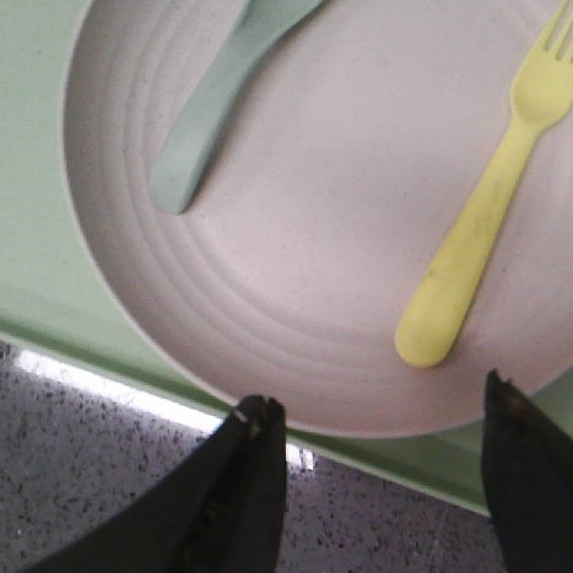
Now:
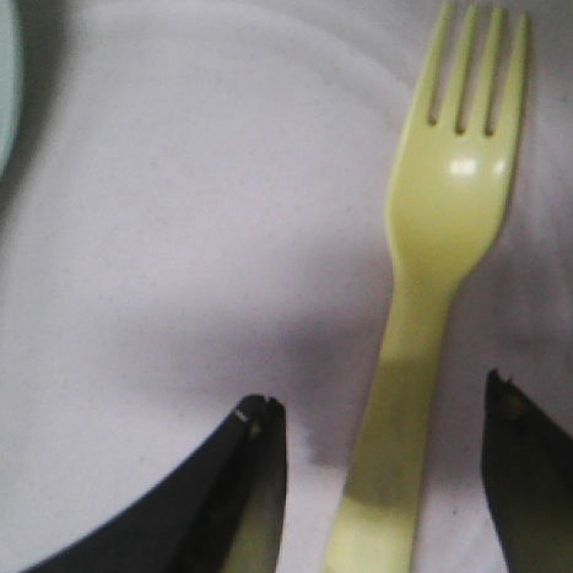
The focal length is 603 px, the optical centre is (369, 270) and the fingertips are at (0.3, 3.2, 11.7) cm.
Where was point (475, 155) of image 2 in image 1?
[563, 71]
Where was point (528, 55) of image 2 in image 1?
out of view
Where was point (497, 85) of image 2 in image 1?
out of view
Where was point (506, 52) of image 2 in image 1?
out of view
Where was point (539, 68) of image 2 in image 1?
out of view
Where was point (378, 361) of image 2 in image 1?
[483, 173]
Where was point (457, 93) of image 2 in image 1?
[561, 40]
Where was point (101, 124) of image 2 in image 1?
[368, 3]
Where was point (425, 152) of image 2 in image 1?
[538, 64]
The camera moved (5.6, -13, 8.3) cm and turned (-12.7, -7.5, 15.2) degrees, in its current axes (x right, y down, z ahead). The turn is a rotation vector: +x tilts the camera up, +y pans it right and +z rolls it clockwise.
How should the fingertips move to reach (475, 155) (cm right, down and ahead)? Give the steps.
Match in image 1: (563, 71)
Lens distortion: small
With the camera's turn undone = (563, 71) rotated by (12.7, 7.5, -15.2) degrees = (593, -172)
Disparity in y = -172 - 155 = -327 px
Pixels from centre = -172 - 270 = -442 px
Depth = (focal length × move down - pixels from centre × move ahead) / disparity = (603 × (-13) - (-442) × 8.3) / (-327) = (-7839 - (-3668.6)) / (-327) = -4170.4 / (-327) = 12.8 cm
Right of the camera = (x - centre x) × depth / focal length = (475 - 369) × 12.8 / 603 = 2.3 cm
Down from the camera = (y - centre y) × depth / focal length = (155 - 270) × 12.8 / 603 = -2.4 cm
Offset = (right, down, depth) - fingertips = (2.3, -2.4, 12.8) - (0.3, 3.2, 11.7) = (2.0, -5.6, 1.1) cm
Would closing now pinch that exact spot? no
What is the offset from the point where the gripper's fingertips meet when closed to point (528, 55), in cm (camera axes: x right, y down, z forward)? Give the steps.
Match in image 1: out of view, so can't triangulate
Depth ≈ 12.3 cm
Right of the camera = (x - centre x) × depth / focal length = (528 - 369) × 12.3 / 603 = 3.2 cm
Down from the camera = (y - centre y) × depth / focal length = (55 - 270) × 12.3 / 603 = -4.4 cm
Offset = (right, down, depth) - fingertips = (3.2, -4.4, 12.3) - (0.3, 3.2, 11.7) = (2.9, -7.6, 0.6) cm
Would closing now pinch that exact spot? no
